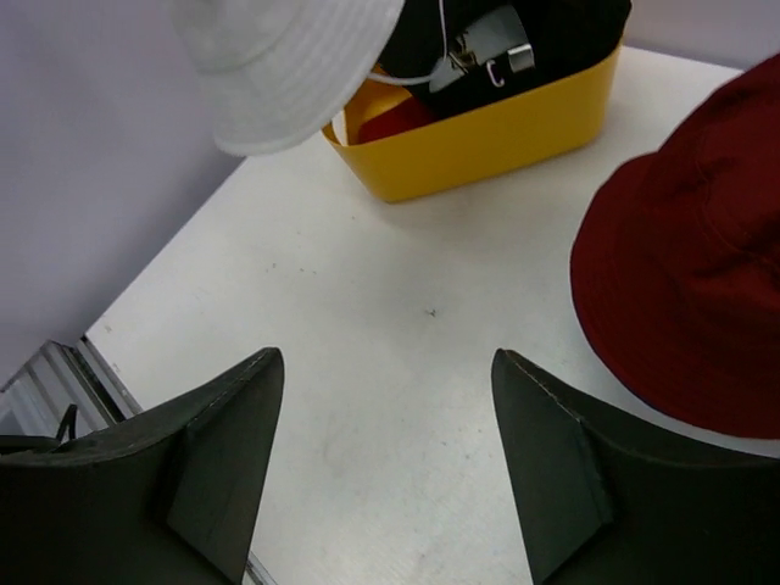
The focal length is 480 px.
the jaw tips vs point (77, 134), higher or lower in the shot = lower
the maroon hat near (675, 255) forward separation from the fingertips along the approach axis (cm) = 9.3
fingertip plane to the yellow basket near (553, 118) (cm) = 34.8
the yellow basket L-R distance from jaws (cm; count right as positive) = 16.6
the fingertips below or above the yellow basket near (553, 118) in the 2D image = below
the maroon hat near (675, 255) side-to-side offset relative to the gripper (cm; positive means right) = 15.4
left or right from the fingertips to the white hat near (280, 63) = left
